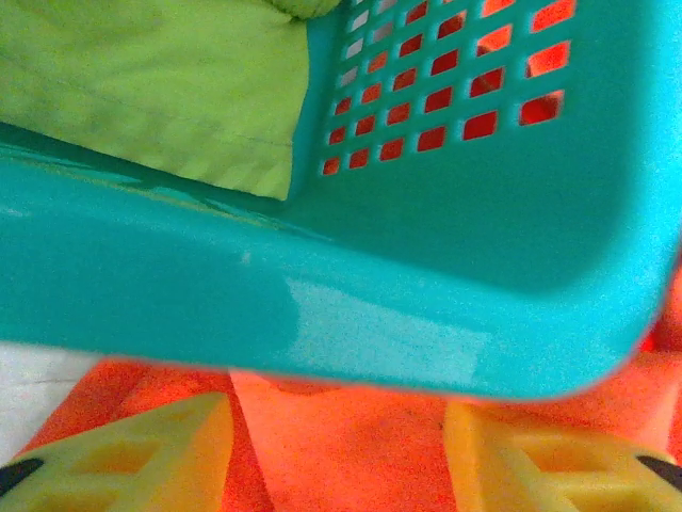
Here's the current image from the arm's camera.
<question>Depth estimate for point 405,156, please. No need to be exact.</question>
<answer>About 107 millimetres.</answer>
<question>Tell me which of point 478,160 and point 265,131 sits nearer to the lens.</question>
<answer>Point 478,160.</answer>
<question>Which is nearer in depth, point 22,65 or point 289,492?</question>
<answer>Point 22,65.</answer>
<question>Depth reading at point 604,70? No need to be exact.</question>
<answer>About 72 millimetres.</answer>
